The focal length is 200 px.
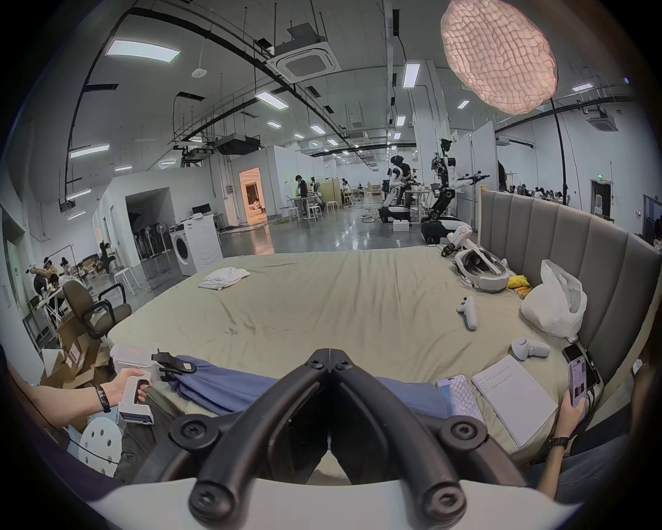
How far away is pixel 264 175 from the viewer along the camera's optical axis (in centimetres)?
673.0

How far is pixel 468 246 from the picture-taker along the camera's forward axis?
854mm

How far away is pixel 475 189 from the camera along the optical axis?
2.685 m

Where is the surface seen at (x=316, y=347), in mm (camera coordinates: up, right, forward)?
(-222, -41, 496)

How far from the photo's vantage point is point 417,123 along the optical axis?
460.7 cm

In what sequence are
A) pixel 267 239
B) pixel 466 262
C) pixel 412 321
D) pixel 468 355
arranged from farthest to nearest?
pixel 267 239 → pixel 466 262 → pixel 412 321 → pixel 468 355

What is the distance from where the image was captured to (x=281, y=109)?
4.032 metres

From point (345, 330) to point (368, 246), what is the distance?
8.229 feet

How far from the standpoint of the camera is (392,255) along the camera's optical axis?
1.069m

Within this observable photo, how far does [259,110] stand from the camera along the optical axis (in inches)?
223.11

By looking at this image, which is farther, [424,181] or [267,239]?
[424,181]

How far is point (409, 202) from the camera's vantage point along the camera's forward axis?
3.986 metres

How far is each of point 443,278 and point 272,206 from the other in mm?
7305

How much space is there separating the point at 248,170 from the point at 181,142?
2.910m

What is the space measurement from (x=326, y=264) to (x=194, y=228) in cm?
239.2

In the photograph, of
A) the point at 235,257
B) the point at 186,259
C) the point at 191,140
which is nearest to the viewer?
the point at 235,257

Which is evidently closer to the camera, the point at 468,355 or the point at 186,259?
the point at 468,355

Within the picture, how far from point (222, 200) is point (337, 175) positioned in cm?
470.5

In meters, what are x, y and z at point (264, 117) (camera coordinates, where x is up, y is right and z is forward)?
(5.849, -2.642, 6.026)

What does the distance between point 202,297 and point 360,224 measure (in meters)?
4.049

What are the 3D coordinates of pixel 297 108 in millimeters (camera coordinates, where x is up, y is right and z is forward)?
(5934, -1270, 5783)

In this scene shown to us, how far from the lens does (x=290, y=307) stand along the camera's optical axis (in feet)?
2.282

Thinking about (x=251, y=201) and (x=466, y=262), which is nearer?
(x=466, y=262)
